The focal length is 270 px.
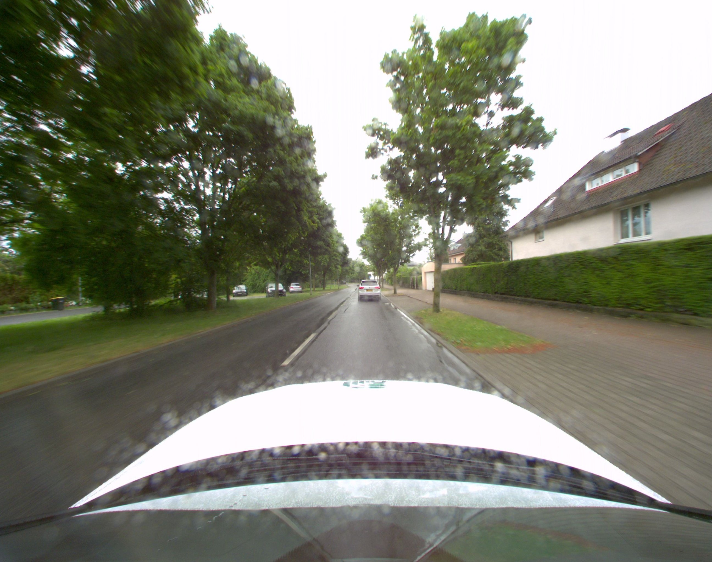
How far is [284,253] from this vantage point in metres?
25.5

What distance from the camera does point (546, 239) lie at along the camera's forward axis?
1916 centimetres

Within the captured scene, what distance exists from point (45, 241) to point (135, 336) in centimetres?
963

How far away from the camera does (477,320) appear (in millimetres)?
8585

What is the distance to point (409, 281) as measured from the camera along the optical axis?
149 feet

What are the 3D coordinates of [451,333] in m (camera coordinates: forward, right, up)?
(7.02, 2.38, -1.40)

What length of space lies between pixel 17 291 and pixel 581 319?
117ft

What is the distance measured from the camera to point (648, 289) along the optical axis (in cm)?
693

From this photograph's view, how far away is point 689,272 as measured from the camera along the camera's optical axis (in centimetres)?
606

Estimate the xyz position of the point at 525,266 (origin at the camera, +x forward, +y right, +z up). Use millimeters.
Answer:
(12307, 7606, 600)

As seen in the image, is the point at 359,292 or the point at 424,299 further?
the point at 359,292

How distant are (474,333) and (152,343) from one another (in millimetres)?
7689

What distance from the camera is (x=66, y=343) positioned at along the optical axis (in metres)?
6.92

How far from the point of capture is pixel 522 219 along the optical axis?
23.1 m

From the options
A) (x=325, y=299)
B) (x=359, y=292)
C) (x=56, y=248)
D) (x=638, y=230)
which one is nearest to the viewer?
(x=56, y=248)

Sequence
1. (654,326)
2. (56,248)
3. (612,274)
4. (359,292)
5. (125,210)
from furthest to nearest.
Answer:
(359,292) → (56,248) → (125,210) → (612,274) → (654,326)

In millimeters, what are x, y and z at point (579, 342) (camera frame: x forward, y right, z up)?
(5288, 4339, -1245)

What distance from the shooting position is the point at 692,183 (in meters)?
10.6

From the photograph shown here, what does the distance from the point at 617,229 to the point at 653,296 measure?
9.67 m

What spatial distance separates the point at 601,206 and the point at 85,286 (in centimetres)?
2735

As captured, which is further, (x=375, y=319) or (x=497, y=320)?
(x=375, y=319)

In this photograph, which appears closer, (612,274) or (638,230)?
(612,274)

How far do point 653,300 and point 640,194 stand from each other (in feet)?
27.2
